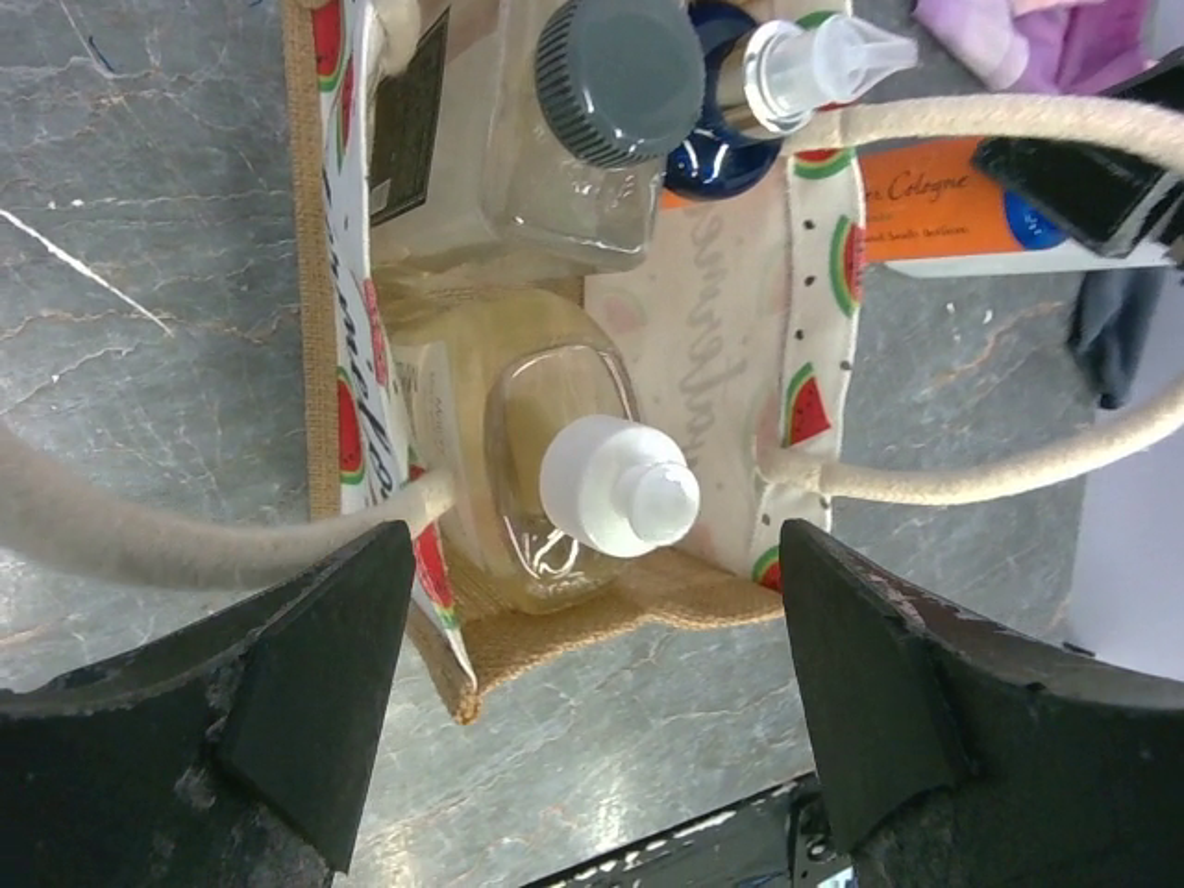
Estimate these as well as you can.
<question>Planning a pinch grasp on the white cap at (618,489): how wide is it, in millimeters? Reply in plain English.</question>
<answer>Edge to edge, the white cap at (618,489) spans 37 mm.</answer>
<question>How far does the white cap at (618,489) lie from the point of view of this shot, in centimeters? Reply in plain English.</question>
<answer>In this image, the depth of the white cap at (618,489) is roughly 15.4 cm.</answer>
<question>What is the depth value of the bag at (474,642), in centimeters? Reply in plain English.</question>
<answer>In this image, the depth of the bag at (474,642) is roughly 18.9 cm.</answer>
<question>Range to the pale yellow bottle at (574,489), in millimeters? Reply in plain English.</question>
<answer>From where the picture was taken, the pale yellow bottle at (574,489) is about 157 mm away.</answer>
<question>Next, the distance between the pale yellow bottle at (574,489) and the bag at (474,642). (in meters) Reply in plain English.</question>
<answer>The real-world distance between the pale yellow bottle at (574,489) and the bag at (474,642) is approximately 0.060 m.</answer>
